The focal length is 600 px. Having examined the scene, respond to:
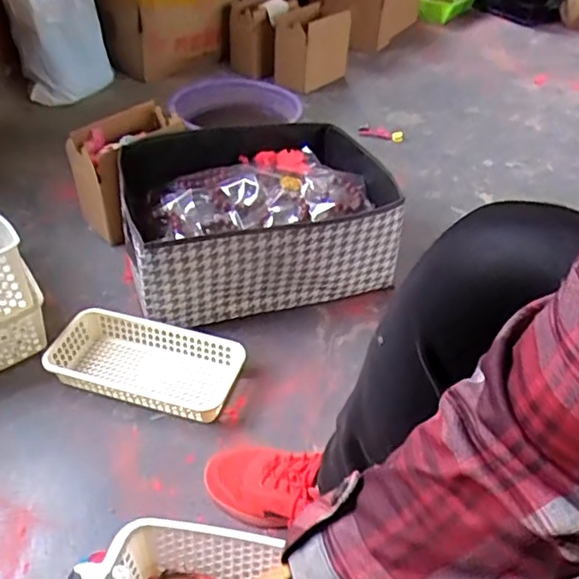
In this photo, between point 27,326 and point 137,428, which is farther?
point 27,326

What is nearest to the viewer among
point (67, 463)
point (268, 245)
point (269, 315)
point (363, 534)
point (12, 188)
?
point (363, 534)

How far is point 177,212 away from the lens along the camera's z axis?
962 mm

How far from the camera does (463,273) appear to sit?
38.4 centimetres

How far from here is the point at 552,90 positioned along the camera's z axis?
1.766 m

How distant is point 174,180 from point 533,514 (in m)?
0.870

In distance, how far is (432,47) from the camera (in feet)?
6.681

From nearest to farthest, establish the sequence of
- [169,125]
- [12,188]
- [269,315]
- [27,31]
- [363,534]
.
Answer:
[363,534] < [269,315] < [169,125] < [12,188] < [27,31]

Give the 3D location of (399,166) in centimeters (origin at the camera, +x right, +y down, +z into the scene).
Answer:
(25.7, -28.7, 139.4)

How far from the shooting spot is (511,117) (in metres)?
1.609

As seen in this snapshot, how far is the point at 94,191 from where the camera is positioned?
3.536 ft

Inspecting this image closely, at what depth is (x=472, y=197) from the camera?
1.320m

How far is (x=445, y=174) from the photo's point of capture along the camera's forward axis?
1.393m

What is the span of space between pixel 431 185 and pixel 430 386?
99.2 centimetres

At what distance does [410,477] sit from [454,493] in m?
0.025

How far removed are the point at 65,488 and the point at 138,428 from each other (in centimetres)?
11.6

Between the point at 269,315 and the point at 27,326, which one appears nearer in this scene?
the point at 27,326

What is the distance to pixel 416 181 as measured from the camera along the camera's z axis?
4.453ft

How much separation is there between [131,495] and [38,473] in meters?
0.127

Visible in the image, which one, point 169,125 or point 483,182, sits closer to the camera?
point 169,125

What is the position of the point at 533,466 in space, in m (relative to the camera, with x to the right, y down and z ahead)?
(0.119, 0.086, 0.291)

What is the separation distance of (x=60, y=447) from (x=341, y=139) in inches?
27.34

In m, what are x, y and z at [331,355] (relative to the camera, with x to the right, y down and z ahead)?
(0.065, 0.103, 0.928)
